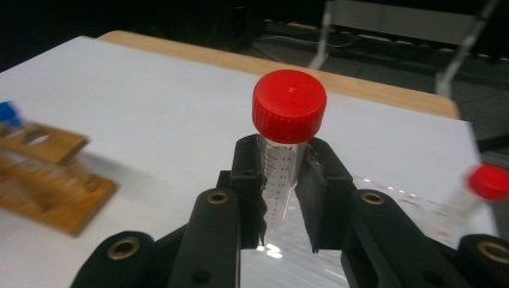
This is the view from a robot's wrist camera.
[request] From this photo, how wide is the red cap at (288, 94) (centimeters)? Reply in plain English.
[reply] Around 1.8cm, I'd say.
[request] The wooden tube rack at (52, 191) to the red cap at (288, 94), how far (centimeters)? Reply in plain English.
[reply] It comes to 32.9cm.
